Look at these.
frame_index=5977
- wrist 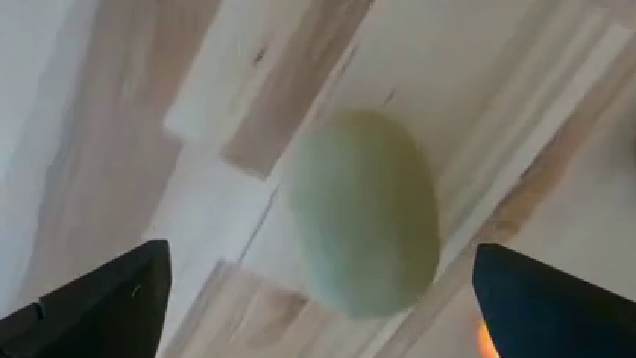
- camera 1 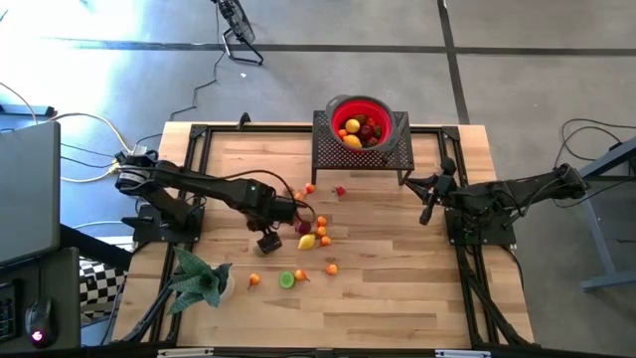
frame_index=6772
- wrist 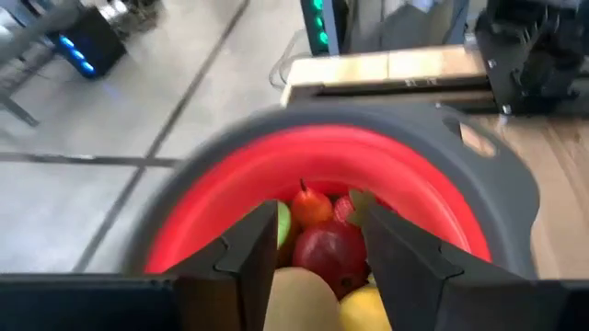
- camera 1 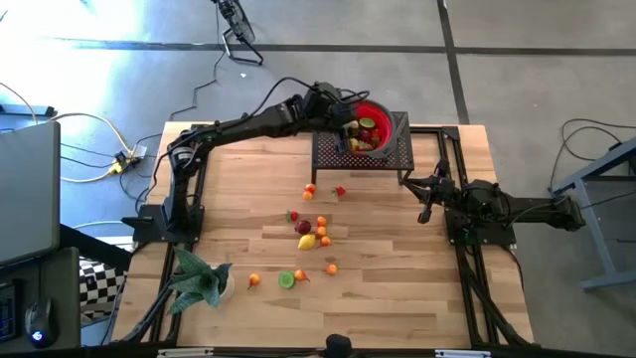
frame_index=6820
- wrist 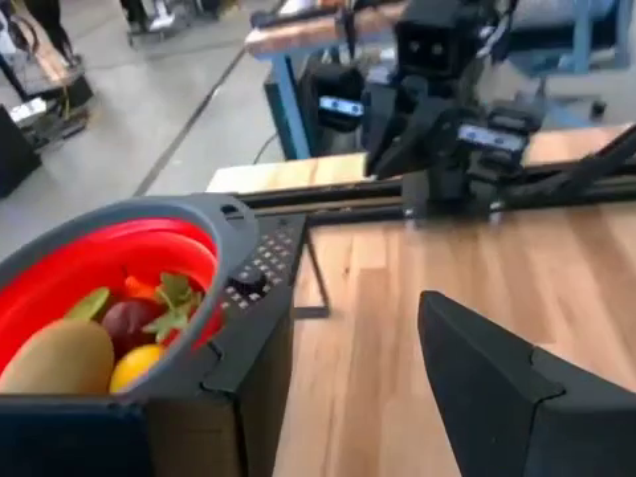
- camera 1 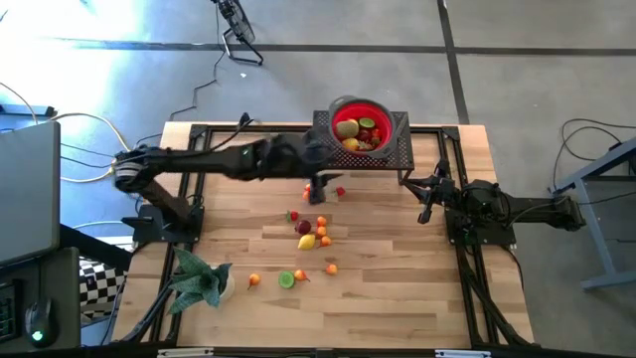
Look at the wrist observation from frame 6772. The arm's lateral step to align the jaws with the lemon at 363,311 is 0.02 meters to the right.
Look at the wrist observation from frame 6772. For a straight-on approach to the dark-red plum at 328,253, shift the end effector 0.01 meters to the right and 0.05 meters down.
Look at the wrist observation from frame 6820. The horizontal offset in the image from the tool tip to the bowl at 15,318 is 0.23 meters to the left.
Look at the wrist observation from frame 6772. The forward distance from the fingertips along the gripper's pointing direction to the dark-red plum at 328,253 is 0.04 meters.
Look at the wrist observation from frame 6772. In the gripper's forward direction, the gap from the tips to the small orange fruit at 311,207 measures 0.08 meters.
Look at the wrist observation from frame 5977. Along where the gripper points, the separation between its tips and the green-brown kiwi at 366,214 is 0.04 meters.
